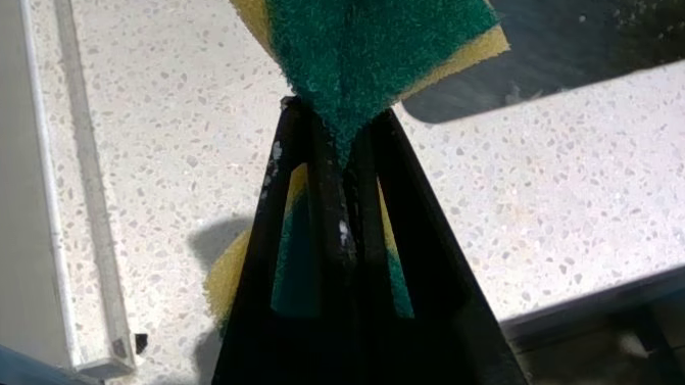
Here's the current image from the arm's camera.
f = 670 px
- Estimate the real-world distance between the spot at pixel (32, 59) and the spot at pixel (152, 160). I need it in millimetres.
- 73 mm
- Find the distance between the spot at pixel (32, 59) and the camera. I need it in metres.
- 0.284 m
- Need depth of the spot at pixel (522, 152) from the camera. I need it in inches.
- 13.1 in
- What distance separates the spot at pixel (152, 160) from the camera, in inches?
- 12.6 in
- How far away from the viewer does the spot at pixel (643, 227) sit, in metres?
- 0.327 m
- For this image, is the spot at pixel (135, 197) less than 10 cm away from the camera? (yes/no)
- no
